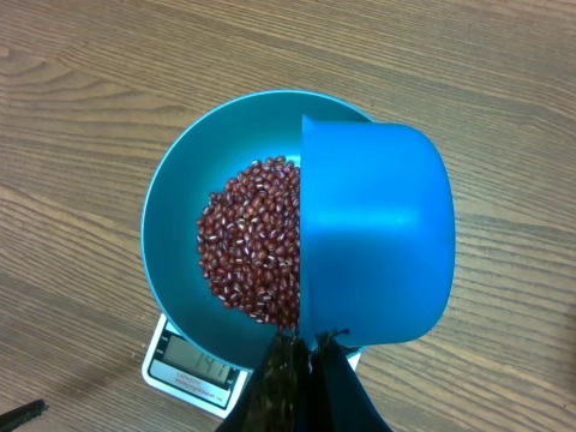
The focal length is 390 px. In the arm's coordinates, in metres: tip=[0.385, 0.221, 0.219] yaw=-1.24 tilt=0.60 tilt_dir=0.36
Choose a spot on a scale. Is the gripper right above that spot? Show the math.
Scale: at (183, 372)
Going straight down, the gripper lands at: (320, 305)
Gap right in the image ≈ -0.105 m
Gap up in the image ≈ -0.051 m
Image right, in the arm's axes = (cos(yaw), sin(yaw)) = (cos(-1.24), sin(-1.24)) = (0.325, -0.946)
Image up, in the arm's axes = (-sin(yaw), cos(yaw)) = (0.946, 0.325)
Move = gap right · image right + gap up · image up = -0.105 · (0.325, -0.946) + (-0.051) · (0.946, 0.325) = (-0.082, 0.083) m
Target = tip + move = (0.385, 0.221) + (-0.082, 0.083) = (0.303, 0.304) m
Distance to move = √((-0.082)² + 0.083²) = 0.117 m
Lined up (within 0.02 m)? 0.117 ≥ 0.02, so no
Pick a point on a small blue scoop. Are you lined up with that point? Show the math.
Small blue scoop: at (402, 241)
Going straight down, the gripper lands at: (320, 305)
Gap right in the image ≈ 0.025 m
Gap up in the image ≈ 0.030 m
Image right, in the arm's axes = (cos(yaw), sin(yaw)) = (cos(-1.24), sin(-1.24)) = (0.325, -0.946)
Image up, in the arm's axes = (-sin(yaw), cos(yaw)) = (0.946, 0.325)
Move = gap right · image right + gap up · image up = 0.025 · (0.325, -0.946) + 0.030 · (0.946, 0.325) = (0.037, -0.014) m
Target = tip + move = (0.385, 0.221) + (0.037, -0.014) = (0.422, 0.207) m
Distance to move = √(0.037² + (-0.014)²) = 0.040 m
Lined up (within 0.02 m)? 0.040 ≥ 0.02, so no
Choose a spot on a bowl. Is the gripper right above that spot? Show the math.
Bowl: at (247, 131)
Going straight down, the gripper lands at: (320, 305)
Gap right in the image ≈ -0.050 m
Gap up in the image ≈ 0.121 m
Image right, in the arm's axes = (cos(yaw), sin(yaw)) = (cos(-1.24), sin(-1.24)) = (0.325, -0.946)
Image up, in the arm's axes = (-sin(yaw), cos(yaw)) = (0.946, 0.325)
Move = gap right · image right + gap up · image up = -0.050 · (0.325, -0.946) + 0.121 · (0.946, 0.325) = (0.098, 0.087) m
Target = tip + move = (0.385, 0.221) + (0.098, 0.087) = (0.483, 0.308) m
Distance to move = √(0.098² + 0.087²) = 0.131 m
Lined up (within 0.02 m)? 0.131 ≥ 0.02, so no
